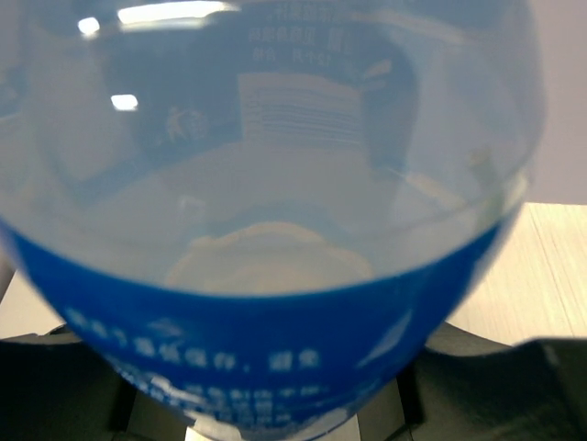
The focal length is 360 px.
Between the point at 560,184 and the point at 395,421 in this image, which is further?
the point at 560,184

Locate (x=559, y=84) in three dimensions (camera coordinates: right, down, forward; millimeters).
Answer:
(188, -97, 251)

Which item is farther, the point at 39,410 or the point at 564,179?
the point at 564,179

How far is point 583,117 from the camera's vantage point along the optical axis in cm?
23.1

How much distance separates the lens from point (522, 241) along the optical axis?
21.0 centimetres

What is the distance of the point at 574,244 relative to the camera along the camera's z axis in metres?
0.209

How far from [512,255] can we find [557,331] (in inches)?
1.73

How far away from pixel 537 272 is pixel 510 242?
2.2 cm

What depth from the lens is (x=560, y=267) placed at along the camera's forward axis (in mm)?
202

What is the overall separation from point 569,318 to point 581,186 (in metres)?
0.093

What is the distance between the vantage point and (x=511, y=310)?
0.189 meters

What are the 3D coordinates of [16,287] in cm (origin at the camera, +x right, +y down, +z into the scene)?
(-42.7, 10.0, 55.0)

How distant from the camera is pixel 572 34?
24.8 centimetres

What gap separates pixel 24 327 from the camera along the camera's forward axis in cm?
51.7

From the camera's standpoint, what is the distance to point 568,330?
0.184 metres

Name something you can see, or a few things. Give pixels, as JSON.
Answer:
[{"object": "water bottle", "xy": [275, 184]}]

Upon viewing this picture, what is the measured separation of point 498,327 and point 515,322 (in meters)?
0.010

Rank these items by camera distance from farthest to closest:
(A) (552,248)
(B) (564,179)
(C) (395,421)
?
(B) (564,179) → (A) (552,248) → (C) (395,421)
